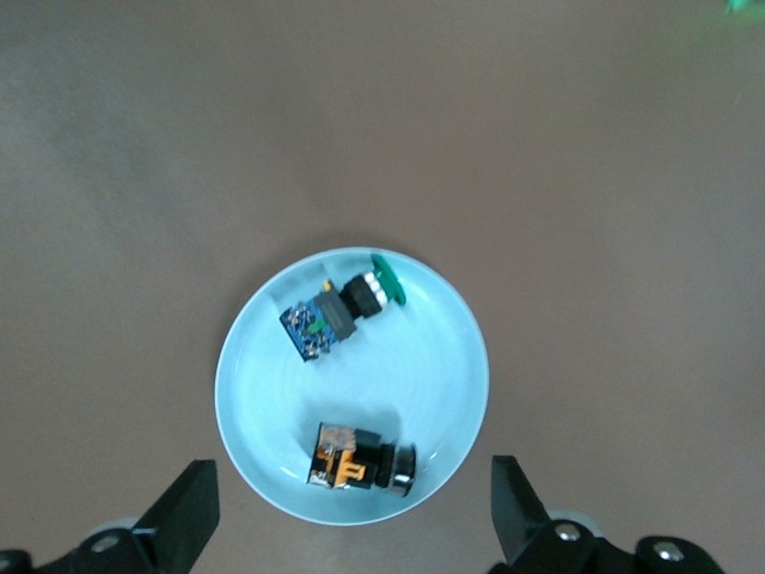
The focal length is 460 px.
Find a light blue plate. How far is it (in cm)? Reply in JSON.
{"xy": [408, 379], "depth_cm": 33.5}
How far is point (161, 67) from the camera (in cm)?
29.5
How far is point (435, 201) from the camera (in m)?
0.34
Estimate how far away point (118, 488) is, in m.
0.29
